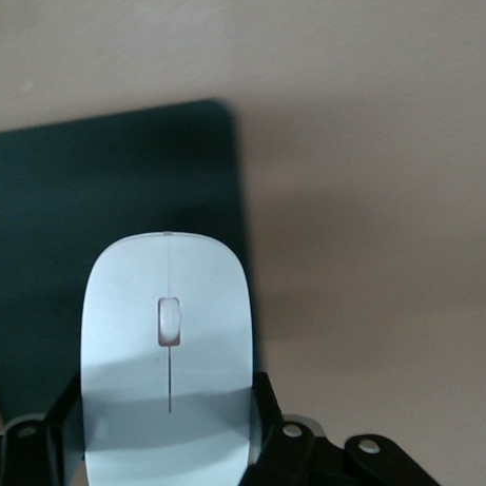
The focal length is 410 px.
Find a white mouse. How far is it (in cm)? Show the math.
Location: (166, 330)
Opposite edges: (80, 359), (251, 359)
Size in the image = 251 - 80 = 171 px
Real size: about 5.7 cm
Distance = focal length * real size / size in the image = 410 * 5.7 / 171 = 13.7 cm
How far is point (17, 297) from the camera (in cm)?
21.7
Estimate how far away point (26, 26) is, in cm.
17.1
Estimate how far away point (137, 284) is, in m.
0.135
